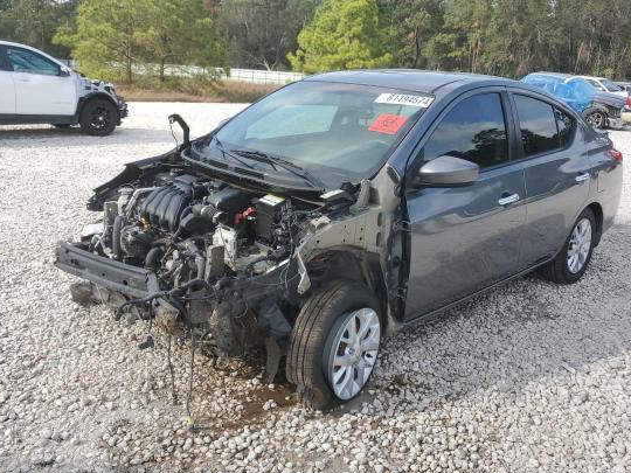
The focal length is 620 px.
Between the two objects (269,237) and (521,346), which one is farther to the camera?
(521,346)

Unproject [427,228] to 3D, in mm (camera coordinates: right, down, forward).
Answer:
(661, -48, 3681)

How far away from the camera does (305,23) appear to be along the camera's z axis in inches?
2890

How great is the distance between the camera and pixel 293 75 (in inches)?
1763

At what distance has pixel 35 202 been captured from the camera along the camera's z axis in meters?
7.41

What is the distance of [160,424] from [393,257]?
5.14ft

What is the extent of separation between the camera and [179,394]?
3512mm

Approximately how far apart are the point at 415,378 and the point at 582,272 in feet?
8.69

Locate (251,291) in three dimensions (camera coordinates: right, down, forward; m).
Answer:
(-0.32, 0.27, 3.10)

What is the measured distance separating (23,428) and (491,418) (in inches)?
98.1

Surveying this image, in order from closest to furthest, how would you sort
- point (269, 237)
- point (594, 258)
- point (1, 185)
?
1. point (269, 237)
2. point (594, 258)
3. point (1, 185)

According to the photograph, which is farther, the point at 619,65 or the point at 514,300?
the point at 619,65

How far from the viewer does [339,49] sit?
37.3 m

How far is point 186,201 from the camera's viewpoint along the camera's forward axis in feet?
12.2

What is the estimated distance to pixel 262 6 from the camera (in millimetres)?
74993

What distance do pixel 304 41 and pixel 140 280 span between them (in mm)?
39400

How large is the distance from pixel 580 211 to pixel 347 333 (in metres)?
2.86

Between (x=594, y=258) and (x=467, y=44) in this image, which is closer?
(x=594, y=258)

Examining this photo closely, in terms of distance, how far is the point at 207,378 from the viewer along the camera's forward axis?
365cm

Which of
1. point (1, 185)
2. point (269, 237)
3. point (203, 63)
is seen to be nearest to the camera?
point (269, 237)

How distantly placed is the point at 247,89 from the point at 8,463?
36510mm

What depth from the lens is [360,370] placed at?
3.52 meters

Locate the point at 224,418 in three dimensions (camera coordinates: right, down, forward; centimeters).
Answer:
(-48, 97, 331)
